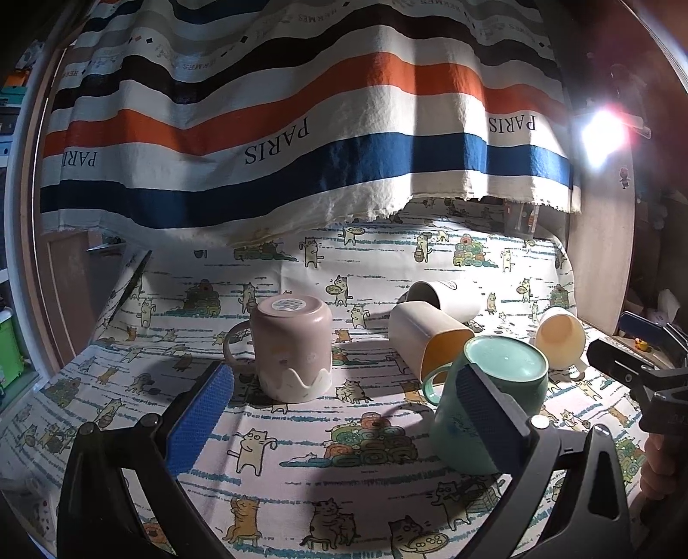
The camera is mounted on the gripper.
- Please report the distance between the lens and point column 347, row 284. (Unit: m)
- 0.452 m
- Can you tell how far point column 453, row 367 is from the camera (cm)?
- 17.4 cm
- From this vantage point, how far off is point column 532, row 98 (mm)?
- 321 mm
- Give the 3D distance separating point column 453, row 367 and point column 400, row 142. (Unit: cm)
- 30.5 cm
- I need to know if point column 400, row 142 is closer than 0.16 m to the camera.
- No
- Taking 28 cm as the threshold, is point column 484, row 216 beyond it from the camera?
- Yes
